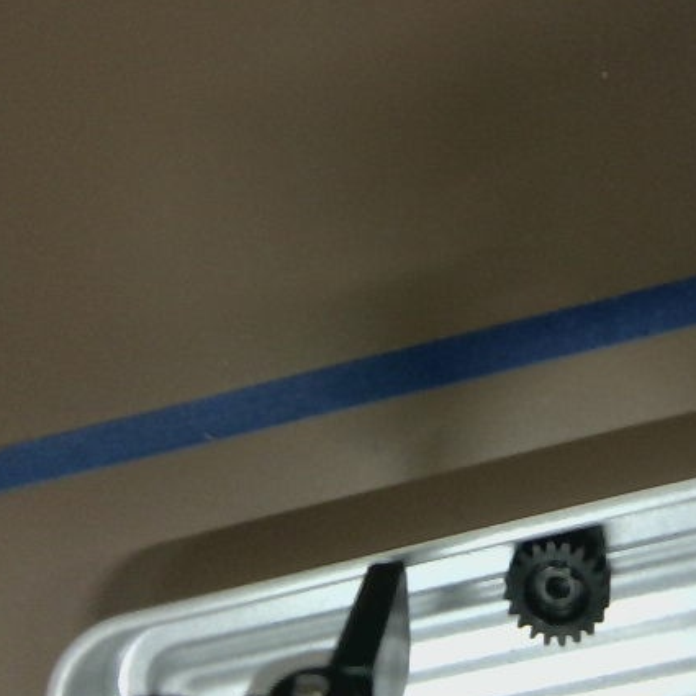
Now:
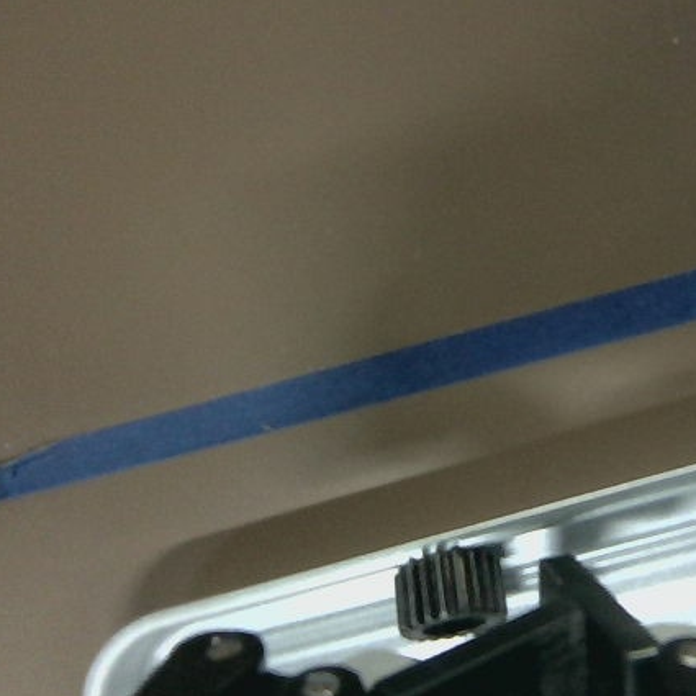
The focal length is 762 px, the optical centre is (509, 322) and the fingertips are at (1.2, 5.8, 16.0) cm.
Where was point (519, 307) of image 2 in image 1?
[453, 326]
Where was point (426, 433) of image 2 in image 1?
[363, 448]
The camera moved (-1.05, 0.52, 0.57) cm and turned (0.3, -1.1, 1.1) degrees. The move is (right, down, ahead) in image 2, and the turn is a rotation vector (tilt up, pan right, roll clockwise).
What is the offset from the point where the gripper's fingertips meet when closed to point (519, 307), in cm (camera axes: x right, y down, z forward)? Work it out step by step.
Same point in image 1: (453, 326)
Lens distortion: small
With the camera's turn undone = (453, 326) rotated by (-0.3, 1.1, -1.1) degrees = (468, 331)
Disparity in x = 468 - 519 = -51 px
Pixels from centre = 468 - 509 = -41 px
Depth = (focal length * move right - pixels from centre * move ahead) / disparity = (762 * (-1.05) - (-41) * 0.57) / (-51) = (-800.1 - (-23.37)) / (-51) = -776.73 / (-51) = 15.2 cm
Right of the camera = (x - centre x) * depth / focal length = (519 - 509) * 15.2 / 762 = 0.2 cm
Down from the camera = (y - centre y) * depth / focal length = (307 - 322) * 15.2 / 762 = -0.3 cm
Offset = (right, down, depth) - fingertips = (0.2, -0.3, 15.2) - (1.2, 5.8, 16.0) = (-1.0, -6.1, -0.8) cm
Would the fingertips close on that exact spot? no
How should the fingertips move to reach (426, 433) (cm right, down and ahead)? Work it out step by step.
Same point in image 1: (363, 448)
Lens distortion: small
With the camera's turn undone = (363, 448) rotated by (-0.3, 1.1, -1.1) degrees = (380, 454)
Disparity in x = 380 - 426 = -46 px
Pixels from centre = 380 - 509 = -129 px
Depth = (focal length * move right - pixels from centre * move ahead) / disparity = (762 * (-1.05) - (-129) * 0.57) / (-46) = (-800.1 - (-73.53)) / (-46) = -726.57 / (-46) = 15.8 cm
Right of the camera = (x - centre x) * depth / focal length = (426 - 509) * 15.8 / 762 = -1.7 cm
Down from the camera = (y - centre y) * depth / focal length = (433 - 322) * 15.8 / 762 = 2.3 cm
Offset = (right, down, depth) - fingertips = (-1.7, 2.3, 15.8) - (1.2, 5.8, 16.0) = (-2.9, -3.5, -0.2) cm
Would the fingertips close on that exact spot? no
